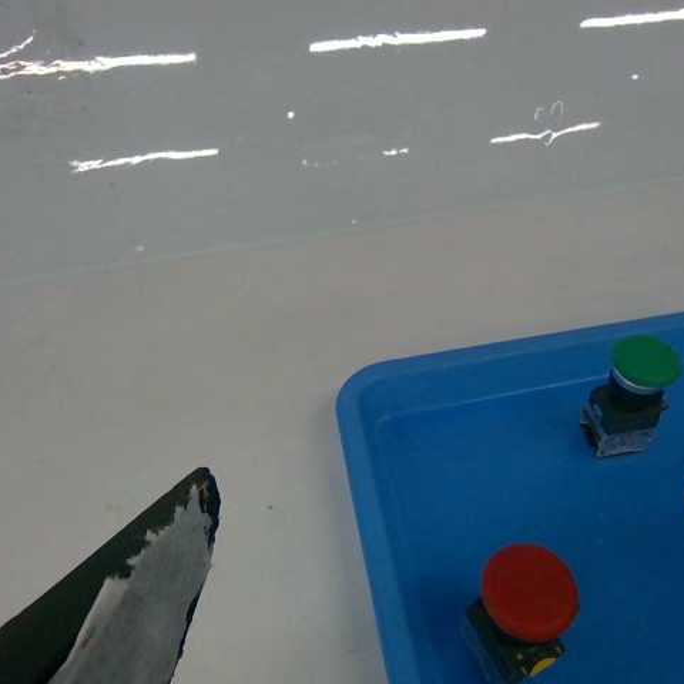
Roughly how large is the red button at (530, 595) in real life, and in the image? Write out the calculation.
Physical span ≈ 3.7 cm
Edges: (530, 543), (530, 640)
Apparent span = 640 − 543 = 97 px
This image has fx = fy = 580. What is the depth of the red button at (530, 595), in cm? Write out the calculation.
Distance from the camera = focal length × physical span ÷ apparent span = 580 × 3.7 ÷ 97 = 22.1 cm
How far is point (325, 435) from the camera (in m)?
0.378
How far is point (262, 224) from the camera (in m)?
0.539
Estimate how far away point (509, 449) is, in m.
0.365
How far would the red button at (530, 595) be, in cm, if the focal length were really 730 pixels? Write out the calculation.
Distance from the camera = focal length × physical span ÷ apparent span = 730 × 3.7 ÷ 97 = 27.8 cm
